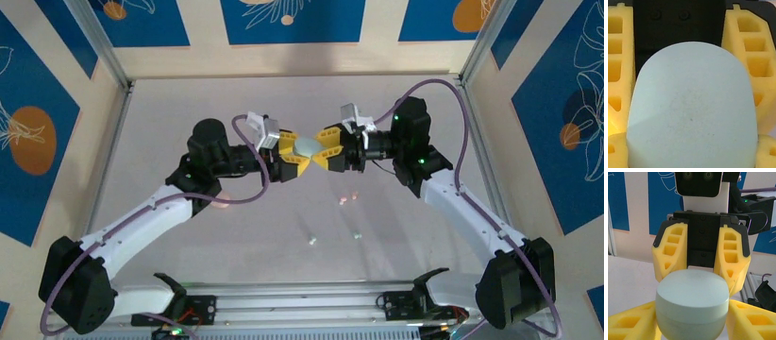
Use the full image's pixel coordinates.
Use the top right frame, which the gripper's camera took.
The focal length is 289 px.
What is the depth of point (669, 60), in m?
0.094
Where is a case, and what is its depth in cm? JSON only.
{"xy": [692, 123], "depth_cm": 8.3}
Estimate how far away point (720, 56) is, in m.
0.096
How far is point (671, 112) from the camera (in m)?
0.085
